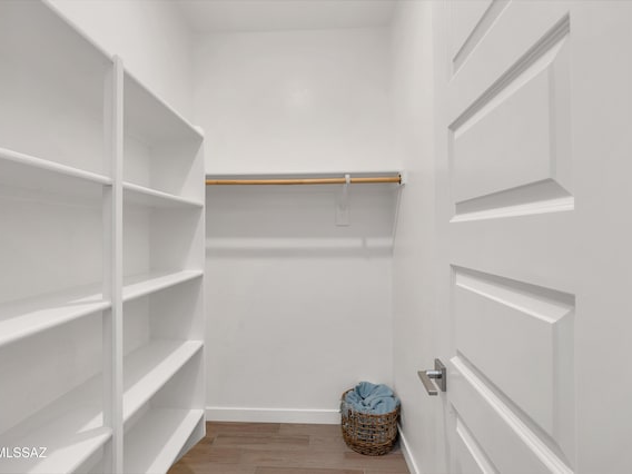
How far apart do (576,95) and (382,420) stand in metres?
1.98

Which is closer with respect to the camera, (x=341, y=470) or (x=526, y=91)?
(x=526, y=91)

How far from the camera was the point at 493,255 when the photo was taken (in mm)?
636

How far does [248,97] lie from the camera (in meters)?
2.53

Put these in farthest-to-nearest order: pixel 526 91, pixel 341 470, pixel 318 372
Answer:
pixel 318 372 > pixel 341 470 > pixel 526 91

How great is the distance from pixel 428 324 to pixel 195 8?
222 cm

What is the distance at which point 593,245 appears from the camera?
408mm

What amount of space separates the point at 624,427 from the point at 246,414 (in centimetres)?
244

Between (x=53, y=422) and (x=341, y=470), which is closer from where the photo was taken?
(x=53, y=422)

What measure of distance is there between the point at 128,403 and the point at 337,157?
184 cm

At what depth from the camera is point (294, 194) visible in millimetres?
2491

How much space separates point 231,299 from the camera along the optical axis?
252 cm

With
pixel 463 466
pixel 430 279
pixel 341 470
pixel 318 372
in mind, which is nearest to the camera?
pixel 463 466

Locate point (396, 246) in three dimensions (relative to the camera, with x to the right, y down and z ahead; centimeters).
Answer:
(49, 6, 232)

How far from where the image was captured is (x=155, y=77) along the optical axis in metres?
1.96

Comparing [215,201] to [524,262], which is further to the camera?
[215,201]

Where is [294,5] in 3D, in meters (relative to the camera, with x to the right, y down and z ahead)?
(-0.13, -1.37, 2.24)

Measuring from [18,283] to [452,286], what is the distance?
1.19m

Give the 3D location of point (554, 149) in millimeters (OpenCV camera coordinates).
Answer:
(295, -108, 477)

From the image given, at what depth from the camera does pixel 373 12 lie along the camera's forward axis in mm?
2327

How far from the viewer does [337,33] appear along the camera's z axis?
2500 mm

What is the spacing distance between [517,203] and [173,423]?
1.77 meters
